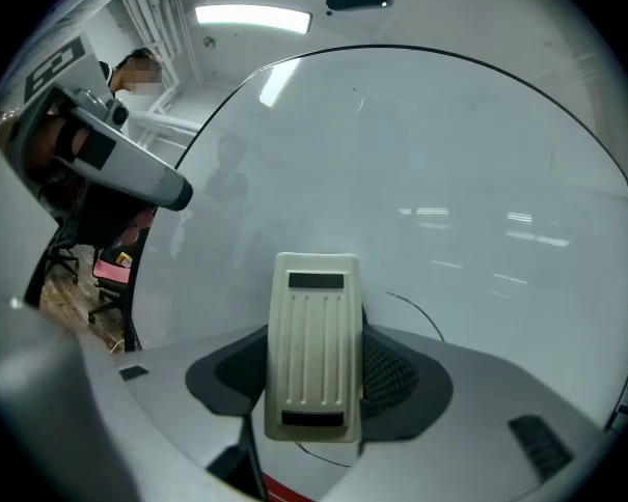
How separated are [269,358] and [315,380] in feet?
0.093

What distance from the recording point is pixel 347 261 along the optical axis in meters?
0.092

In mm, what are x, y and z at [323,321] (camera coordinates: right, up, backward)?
(5, -37, -78)

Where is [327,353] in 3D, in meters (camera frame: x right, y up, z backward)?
(0.007, -0.051, -0.071)

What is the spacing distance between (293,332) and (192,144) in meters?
0.496

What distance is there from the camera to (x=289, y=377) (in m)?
0.074

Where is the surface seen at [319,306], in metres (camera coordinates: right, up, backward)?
(0.003, -0.030, -0.082)

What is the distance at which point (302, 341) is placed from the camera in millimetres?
74

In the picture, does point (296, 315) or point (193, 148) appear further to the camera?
point (193, 148)

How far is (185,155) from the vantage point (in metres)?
0.301

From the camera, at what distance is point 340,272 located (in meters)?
0.090

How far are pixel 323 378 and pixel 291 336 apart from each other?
29mm

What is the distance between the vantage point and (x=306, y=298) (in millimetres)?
85

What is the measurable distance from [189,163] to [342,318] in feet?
1.396

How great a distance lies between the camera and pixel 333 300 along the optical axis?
8.3 cm

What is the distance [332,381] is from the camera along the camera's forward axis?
6.8cm

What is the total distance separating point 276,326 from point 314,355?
0.084ft

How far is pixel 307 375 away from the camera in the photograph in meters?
0.071

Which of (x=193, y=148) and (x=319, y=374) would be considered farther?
(x=193, y=148)
